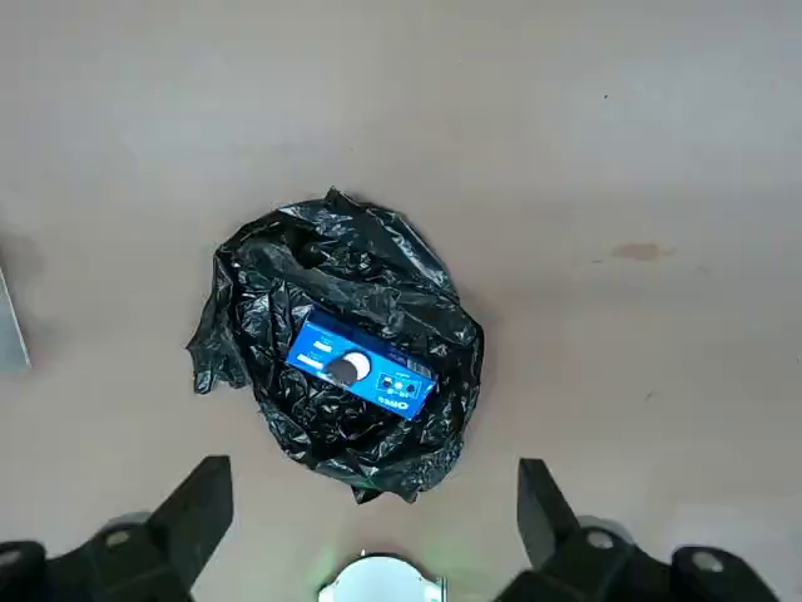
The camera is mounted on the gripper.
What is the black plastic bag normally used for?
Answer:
Holding trash
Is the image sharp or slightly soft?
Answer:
Slightly soft
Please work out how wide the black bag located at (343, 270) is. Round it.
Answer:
37 centimeters
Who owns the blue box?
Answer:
Can't tell from the photo
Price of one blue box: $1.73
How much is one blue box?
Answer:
One blue box costs $1.73.
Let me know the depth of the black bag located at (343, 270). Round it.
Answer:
52 centimeters
